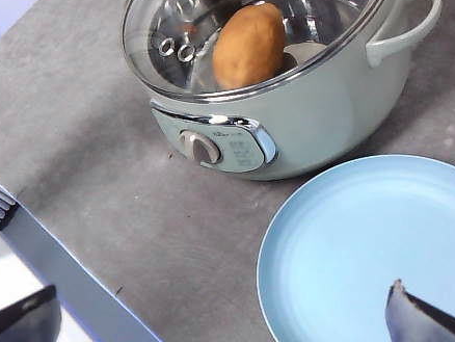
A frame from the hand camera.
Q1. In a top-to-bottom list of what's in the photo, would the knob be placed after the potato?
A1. Yes

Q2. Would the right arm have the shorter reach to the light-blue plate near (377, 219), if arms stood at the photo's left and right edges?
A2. Yes

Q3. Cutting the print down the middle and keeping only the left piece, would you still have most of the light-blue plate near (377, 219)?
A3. No

